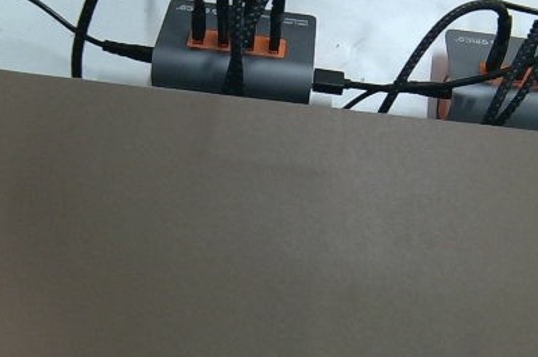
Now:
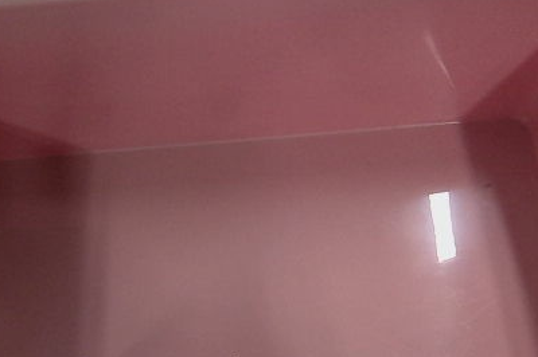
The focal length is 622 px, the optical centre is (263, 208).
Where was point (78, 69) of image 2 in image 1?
out of view
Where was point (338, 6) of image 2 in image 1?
out of view
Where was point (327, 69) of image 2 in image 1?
out of view
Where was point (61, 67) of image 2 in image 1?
out of view
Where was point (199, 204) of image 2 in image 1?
out of view
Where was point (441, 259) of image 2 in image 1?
out of view
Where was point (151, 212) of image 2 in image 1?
out of view
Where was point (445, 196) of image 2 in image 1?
out of view
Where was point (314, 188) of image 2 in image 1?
out of view
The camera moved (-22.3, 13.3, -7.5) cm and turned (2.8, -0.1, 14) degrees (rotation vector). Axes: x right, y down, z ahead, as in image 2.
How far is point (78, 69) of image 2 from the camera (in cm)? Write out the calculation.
Same point in image 1: out of view, so can't triangulate
Depth by eye ≈ 25.2 cm
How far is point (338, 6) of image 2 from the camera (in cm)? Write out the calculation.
Same point in image 1: out of view, so can't triangulate
Depth by eye ≈ 22.9 cm
